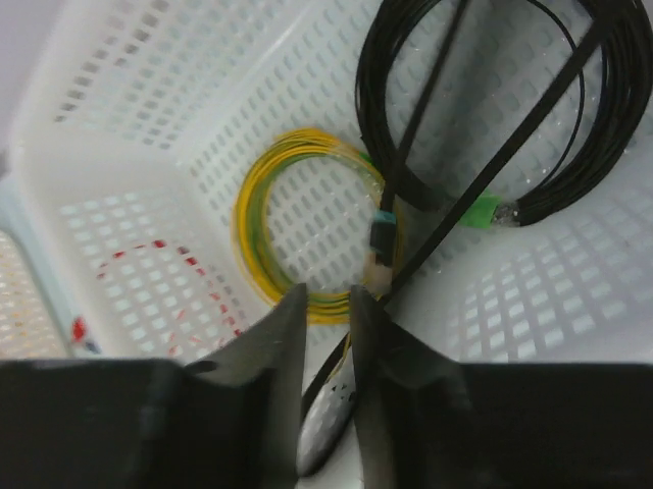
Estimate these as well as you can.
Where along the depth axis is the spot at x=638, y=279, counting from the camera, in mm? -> Approximately 133 mm.
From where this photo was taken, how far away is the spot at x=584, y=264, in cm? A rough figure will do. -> Approximately 16 cm.
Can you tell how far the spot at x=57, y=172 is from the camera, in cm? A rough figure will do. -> Approximately 25 cm.
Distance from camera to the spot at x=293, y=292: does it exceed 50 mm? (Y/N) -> Y.
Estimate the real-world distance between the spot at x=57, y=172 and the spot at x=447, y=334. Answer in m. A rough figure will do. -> Approximately 0.25 m.
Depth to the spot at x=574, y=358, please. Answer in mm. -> Approximately 126 mm.
